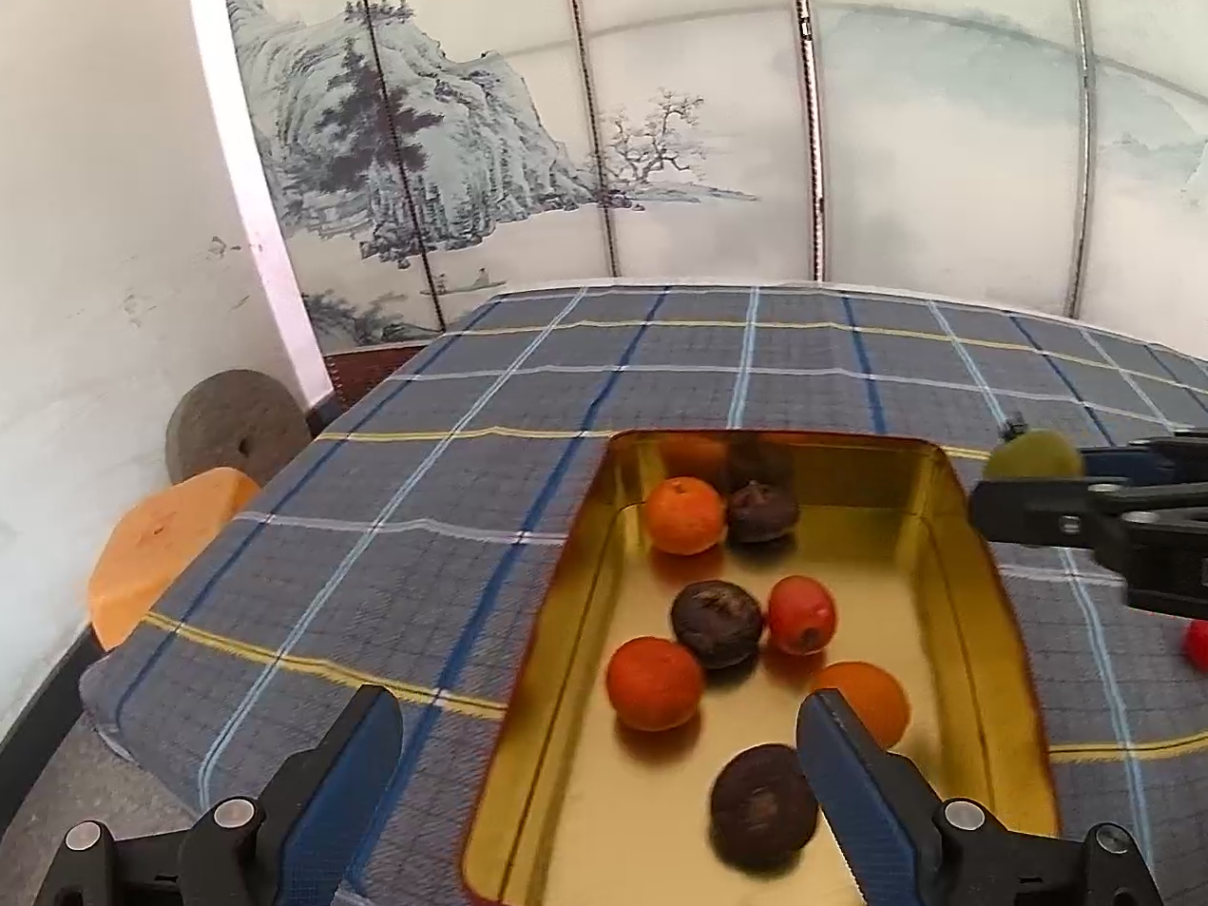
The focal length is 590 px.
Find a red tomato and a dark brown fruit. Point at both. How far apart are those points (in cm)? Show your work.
Red tomato: pixel (802, 612), depth ≈ 22.3 cm
Dark brown fruit: pixel (718, 621), depth ≈ 22.9 cm
Offset across the image ≈ 3.4 cm
Depth offset = 22.9 - 22.3 = 0.6 cm
Distance = √(offset across the image² + depth offset²) = √(3.4² + 0.6²) = 3.5 cm
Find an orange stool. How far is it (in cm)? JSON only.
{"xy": [168, 527], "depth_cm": 71.3}
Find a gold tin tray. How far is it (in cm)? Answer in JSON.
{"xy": [591, 822], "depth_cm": 19.6}
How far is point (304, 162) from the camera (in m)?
1.190
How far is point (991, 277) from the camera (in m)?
0.772
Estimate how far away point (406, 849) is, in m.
0.192
